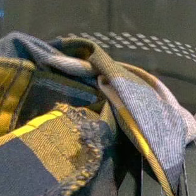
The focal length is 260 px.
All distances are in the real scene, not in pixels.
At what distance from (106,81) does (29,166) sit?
0.121 feet

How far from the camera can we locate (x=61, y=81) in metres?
0.098

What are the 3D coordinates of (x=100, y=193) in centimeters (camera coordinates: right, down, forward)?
(0.1, 2.7, 7.4)

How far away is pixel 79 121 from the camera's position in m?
0.078

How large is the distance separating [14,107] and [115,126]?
0.136ft

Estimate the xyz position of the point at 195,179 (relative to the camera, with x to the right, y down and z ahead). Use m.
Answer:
(0.028, 0.024, 0.071)

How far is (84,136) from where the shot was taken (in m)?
0.075

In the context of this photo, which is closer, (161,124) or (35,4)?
(161,124)

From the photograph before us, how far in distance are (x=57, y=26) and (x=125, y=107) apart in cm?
40.4

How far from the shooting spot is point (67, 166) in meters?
0.070

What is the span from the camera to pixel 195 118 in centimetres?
10.6

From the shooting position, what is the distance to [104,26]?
0.466 metres

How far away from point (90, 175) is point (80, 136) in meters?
0.011

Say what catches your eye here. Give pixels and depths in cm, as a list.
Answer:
- cloth [72, 141]: 7.4 cm

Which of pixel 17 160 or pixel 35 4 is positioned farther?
pixel 35 4

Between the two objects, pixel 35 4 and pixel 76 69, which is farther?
pixel 35 4

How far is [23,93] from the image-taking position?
0.101 metres

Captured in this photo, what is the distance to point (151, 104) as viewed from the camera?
0.269 feet
